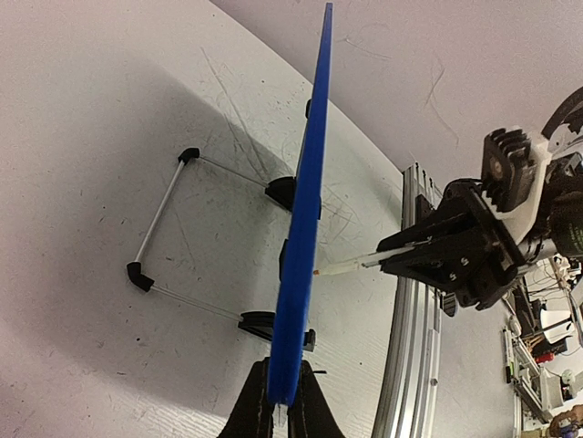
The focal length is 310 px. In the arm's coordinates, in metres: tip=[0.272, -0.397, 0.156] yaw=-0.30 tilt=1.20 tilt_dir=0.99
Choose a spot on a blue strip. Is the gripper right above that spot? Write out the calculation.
Blue strip: at (286, 344)
Where the gripper would land: (163, 388)
Error right in the image ≈ -0.024 m, ignoring height (the point only appears right of the landing spot because of the viewpoint)
Error up in the image ≈ -0.002 m
Image right, in the arm's axes = (cos(yaw), sin(yaw)) = (cos(-0.30), sin(-0.30)) = (0.955, -0.296)
Image up, in the arm's axes = (-sin(yaw), cos(yaw)) = (0.296, 0.955)
Move = error right × image right + error up × image up = -0.024 × (0.955, -0.296) + (-0.002) × (0.296, 0.955) = (-0.024, 0.005) m
New position = tip + move = (0.272, -0.397) + (-0.024, 0.005) = (0.248, -0.392) m
Distance to move = √((-0.024)² + 0.005²) = 0.025 m
Lined up (within 0.02 m)? 0.025 ≥ 0.02, so no
